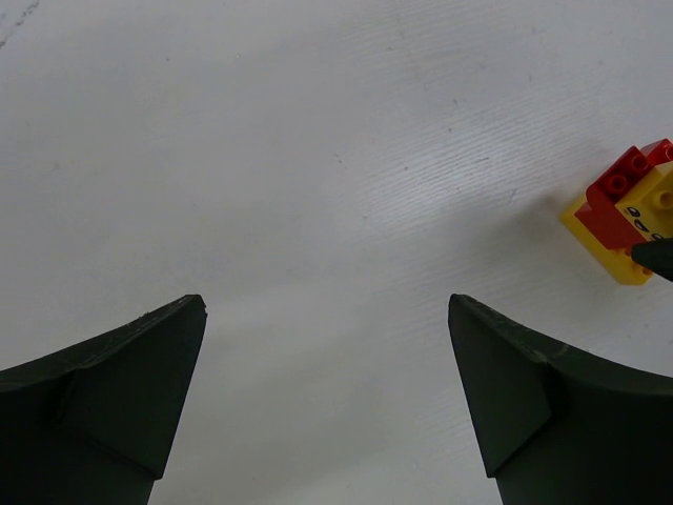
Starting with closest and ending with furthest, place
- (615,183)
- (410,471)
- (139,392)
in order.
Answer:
1. (139,392)
2. (615,183)
3. (410,471)

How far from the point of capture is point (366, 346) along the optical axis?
0.272m

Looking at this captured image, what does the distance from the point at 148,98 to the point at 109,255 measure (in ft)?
0.357

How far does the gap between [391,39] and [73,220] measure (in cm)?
24.7

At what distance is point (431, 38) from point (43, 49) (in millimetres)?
264

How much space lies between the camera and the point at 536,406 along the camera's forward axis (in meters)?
0.083

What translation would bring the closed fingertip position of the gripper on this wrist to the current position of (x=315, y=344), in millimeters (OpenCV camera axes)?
(-10, 41, 123)

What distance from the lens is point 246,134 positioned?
0.905 ft

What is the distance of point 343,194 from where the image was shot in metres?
0.276

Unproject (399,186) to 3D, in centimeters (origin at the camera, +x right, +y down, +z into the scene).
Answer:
(4.0, -4.8, 27.6)

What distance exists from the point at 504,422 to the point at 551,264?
206 mm

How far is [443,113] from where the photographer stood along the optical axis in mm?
278

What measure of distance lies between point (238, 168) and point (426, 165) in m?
0.126

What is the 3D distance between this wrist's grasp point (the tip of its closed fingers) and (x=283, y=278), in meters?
0.128

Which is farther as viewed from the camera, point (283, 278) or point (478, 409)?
point (283, 278)

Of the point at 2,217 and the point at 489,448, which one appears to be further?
the point at 2,217

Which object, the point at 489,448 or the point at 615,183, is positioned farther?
the point at 615,183

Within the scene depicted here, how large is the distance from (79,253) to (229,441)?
16.0cm

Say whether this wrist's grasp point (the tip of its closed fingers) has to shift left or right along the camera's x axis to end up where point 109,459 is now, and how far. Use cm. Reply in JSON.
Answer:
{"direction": "left", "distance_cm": 4.6}

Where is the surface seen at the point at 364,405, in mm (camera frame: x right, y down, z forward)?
(16, 97, 271)

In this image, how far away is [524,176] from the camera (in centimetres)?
27.8

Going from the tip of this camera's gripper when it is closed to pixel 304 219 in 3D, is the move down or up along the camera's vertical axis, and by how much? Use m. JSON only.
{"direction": "up", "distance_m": 0.042}

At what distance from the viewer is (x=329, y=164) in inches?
10.87

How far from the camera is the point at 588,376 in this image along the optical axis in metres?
0.073

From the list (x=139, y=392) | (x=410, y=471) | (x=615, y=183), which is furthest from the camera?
(x=410, y=471)

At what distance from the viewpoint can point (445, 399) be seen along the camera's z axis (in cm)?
27.2

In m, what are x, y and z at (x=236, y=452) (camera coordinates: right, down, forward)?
(-0.068, 0.128, 0.269)
